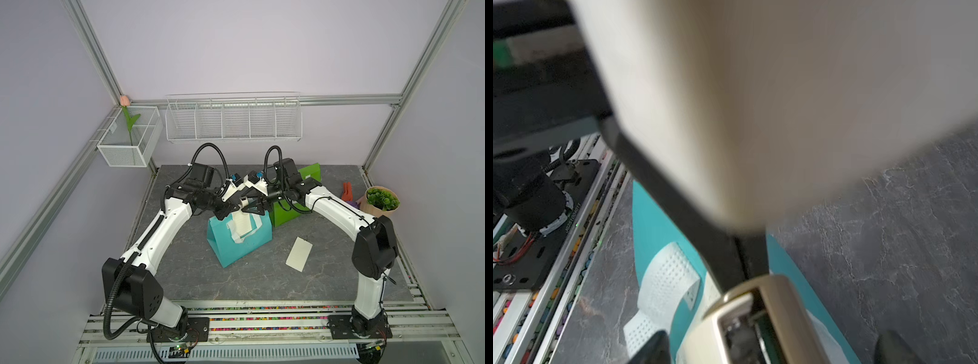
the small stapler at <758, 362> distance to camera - 7.7 centimetres
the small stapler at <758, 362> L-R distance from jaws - 0.4 centimetres to the left
